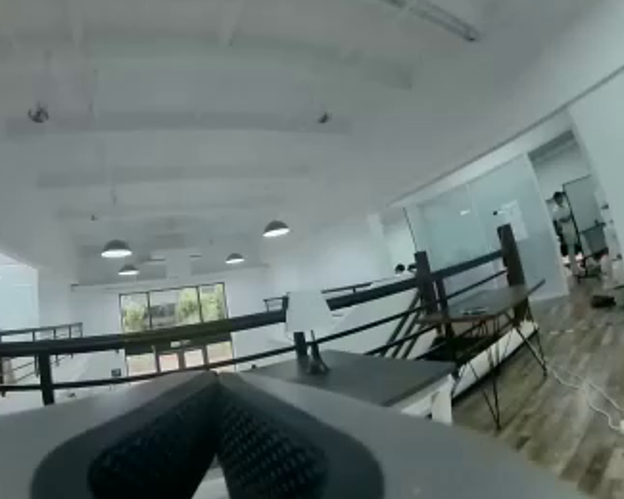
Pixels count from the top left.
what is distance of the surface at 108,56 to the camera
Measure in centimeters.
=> 200.1
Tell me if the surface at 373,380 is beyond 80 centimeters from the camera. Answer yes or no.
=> yes
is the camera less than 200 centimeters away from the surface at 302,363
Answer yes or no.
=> yes
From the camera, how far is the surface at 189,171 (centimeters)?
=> 433.4
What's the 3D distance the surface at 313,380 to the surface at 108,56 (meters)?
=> 3.247
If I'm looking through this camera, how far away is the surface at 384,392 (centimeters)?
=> 96.7
